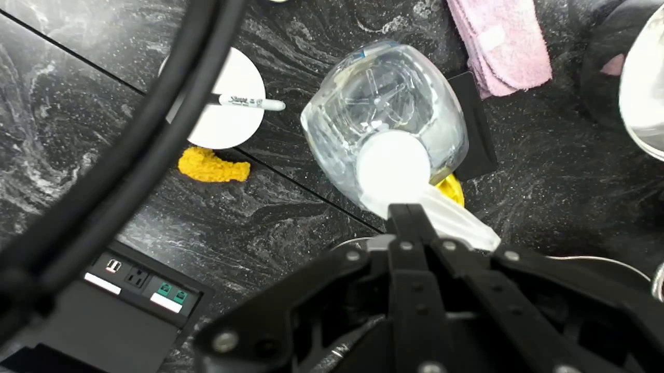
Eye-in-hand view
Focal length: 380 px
[request] Identify the one closer to the camera: the marker at (249, 102) or the bottle at (441, 114). Answer in a sentence.
[reply] Looking at the marker at (249, 102) and the bottle at (441, 114), the camera sits closer to the bottle.
[request] Please compare the point at (122, 316) and the point at (596, 207) and say which is nearer to the camera. Answer in a sentence.
[reply] Weighing the point at (122, 316) against the point at (596, 207) for camera distance, the nearer is the point at (596, 207).
[request] Tell me the distance between the bottle at (441, 114) and the point at (607, 51). Answer in a sentence.
[reply] The distance separating the bottle at (441, 114) and the point at (607, 51) is roughly 26.8 cm.
[request] Is the point at (232, 317) less than 4.7 cm out from the lens? (yes/no)
[reply] No.
